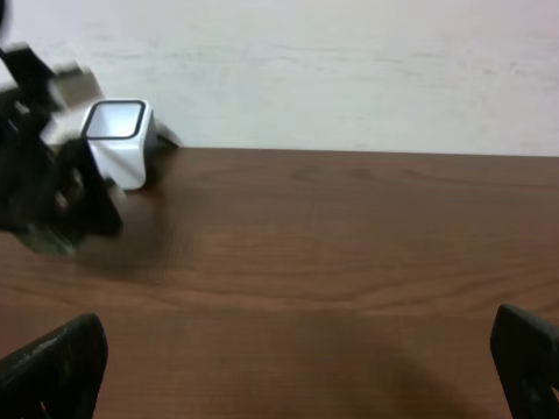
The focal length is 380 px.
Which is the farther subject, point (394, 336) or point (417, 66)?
point (417, 66)

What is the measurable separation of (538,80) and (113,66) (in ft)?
2.06

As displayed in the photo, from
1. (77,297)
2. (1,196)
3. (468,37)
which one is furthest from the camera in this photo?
(468,37)

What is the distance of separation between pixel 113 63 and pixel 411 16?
0.43 meters

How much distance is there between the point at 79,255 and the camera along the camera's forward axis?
1.257 feet

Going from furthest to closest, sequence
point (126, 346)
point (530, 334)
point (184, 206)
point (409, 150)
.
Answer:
point (409, 150) > point (184, 206) > point (126, 346) > point (530, 334)

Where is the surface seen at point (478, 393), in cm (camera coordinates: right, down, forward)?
(13.5, 12.6, 25.1)

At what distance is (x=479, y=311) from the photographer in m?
0.32

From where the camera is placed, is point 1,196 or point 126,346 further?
point 126,346

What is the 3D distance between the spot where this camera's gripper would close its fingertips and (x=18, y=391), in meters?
0.06

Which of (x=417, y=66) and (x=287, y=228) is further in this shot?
(x=417, y=66)

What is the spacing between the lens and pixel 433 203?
46.9cm

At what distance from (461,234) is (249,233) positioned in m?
0.23

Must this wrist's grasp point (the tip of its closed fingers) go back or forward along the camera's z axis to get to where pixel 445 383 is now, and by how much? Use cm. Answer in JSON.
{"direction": "forward", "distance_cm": 16.3}

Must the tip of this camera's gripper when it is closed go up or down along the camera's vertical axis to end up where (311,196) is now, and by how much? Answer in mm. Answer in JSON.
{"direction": "up", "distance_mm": 52}

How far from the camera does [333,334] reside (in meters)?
0.30

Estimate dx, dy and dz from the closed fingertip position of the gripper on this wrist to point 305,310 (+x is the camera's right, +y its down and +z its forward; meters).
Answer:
(0.019, 0.050, 0.224)

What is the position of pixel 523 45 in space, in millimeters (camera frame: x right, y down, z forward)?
(344, -230, 514)

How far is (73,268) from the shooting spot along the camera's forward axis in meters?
0.37

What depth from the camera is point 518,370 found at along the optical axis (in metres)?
0.08

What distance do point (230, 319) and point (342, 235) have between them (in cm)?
16.0

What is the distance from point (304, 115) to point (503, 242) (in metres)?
0.33

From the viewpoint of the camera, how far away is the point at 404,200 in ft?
1.56

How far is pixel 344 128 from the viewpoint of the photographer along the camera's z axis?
0.59 metres

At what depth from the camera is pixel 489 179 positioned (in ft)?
1.72

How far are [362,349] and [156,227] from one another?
0.26m

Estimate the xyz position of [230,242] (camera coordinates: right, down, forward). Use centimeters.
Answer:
(-5.2, 3.5, 40.1)
